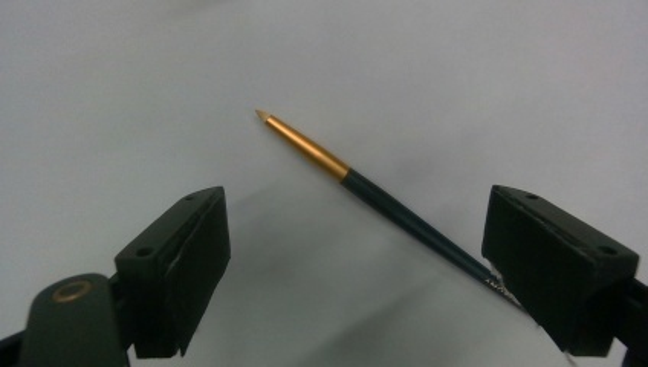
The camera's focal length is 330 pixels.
Which is at less depth: pixel x=119, y=220 or pixel x=448, y=121?
Pixel x=119, y=220 is the nearer one.

Do you see a brush anywhere? (yes/no)
yes

Camera distance of pixel x=129, y=253 (centimetres)?
About 6.1 cm.

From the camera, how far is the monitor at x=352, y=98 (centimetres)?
I can't tell, because I don't see any monitor.

